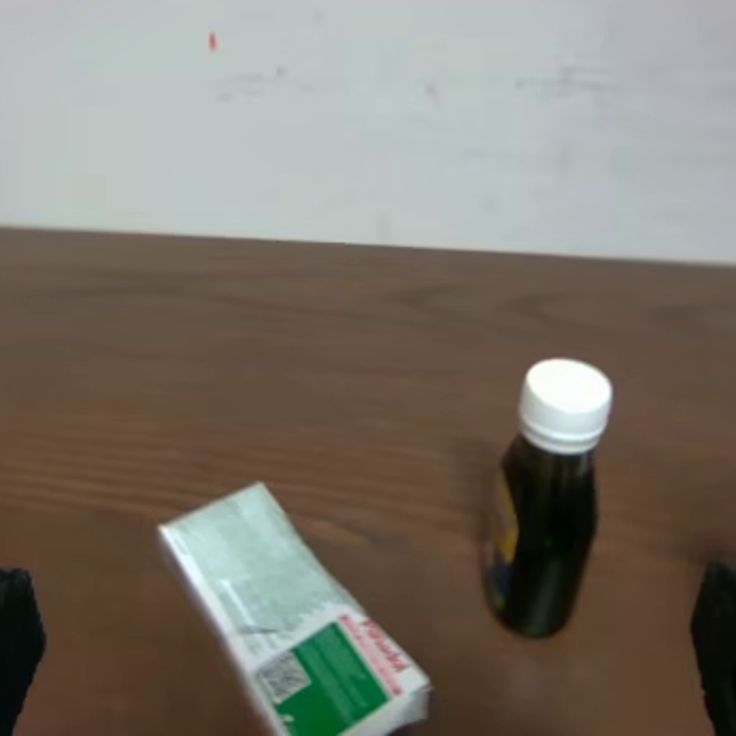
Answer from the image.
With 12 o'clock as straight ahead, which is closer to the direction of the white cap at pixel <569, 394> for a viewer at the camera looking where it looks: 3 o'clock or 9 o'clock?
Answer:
3 o'clock.
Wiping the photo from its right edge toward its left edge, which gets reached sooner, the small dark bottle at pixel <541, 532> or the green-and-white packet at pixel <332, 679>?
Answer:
The small dark bottle.
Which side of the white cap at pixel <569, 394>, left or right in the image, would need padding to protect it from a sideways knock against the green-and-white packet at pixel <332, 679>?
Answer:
Left.
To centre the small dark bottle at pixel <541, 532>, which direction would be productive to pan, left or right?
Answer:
Right.
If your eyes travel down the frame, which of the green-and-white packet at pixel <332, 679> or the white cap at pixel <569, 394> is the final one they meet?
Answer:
The green-and-white packet.
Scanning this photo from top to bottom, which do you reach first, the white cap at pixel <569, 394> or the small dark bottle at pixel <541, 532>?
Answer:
The white cap.
